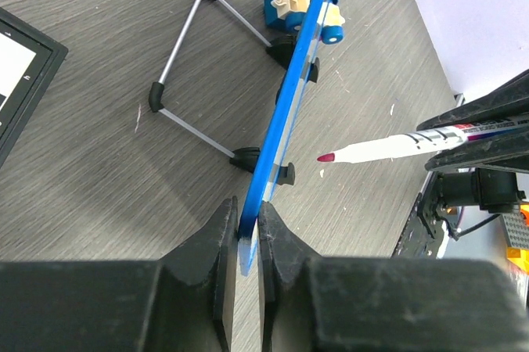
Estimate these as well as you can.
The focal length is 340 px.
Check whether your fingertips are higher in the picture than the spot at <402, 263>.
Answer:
yes
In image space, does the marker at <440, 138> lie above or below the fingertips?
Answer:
above
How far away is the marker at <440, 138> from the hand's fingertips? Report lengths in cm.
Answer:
around 9.1 cm
